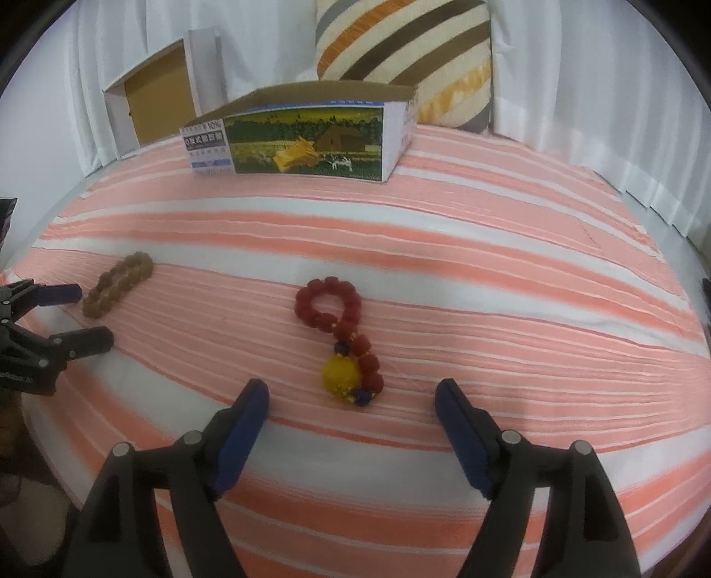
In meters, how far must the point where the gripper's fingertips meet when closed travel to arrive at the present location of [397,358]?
0.024

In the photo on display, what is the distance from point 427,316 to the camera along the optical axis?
147 millimetres

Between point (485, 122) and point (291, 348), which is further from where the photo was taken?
point (485, 122)

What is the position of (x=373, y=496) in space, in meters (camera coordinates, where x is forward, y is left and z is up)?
(0.089, -0.009, -0.075)

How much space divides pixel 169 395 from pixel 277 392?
61mm

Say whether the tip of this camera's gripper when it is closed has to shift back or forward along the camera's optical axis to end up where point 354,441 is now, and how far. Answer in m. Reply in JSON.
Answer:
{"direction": "back", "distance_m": 0.024}

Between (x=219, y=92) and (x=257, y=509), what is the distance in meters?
0.833

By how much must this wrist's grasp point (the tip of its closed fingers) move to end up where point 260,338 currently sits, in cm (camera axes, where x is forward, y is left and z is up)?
(1.0, 4.9, 1.9)

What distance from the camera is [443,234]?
0.653 feet

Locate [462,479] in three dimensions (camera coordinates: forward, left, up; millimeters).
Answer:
(91, -47, -73)

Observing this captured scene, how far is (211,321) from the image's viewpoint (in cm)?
14.7

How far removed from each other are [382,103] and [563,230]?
0.222 metres

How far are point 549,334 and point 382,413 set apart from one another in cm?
11.5

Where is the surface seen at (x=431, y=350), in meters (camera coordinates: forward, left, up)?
(0.133, -0.041, -0.022)

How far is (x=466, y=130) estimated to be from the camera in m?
0.448

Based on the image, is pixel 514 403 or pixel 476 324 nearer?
pixel 514 403

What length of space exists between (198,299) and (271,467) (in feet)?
0.379

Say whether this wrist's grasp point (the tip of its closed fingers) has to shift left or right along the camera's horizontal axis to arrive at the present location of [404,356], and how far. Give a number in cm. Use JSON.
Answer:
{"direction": "right", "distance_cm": 2.6}

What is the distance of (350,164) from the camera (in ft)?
0.808

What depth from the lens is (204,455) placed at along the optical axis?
0.064 m

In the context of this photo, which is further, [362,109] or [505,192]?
[505,192]

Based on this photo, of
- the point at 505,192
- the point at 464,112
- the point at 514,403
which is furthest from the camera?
the point at 464,112

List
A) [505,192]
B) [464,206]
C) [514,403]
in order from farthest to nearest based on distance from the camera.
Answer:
[505,192], [464,206], [514,403]

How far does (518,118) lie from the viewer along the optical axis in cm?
40.8

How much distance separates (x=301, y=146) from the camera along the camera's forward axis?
24.3 cm

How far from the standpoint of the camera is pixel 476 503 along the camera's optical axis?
8.2 centimetres

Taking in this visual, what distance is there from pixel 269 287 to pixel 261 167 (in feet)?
0.637
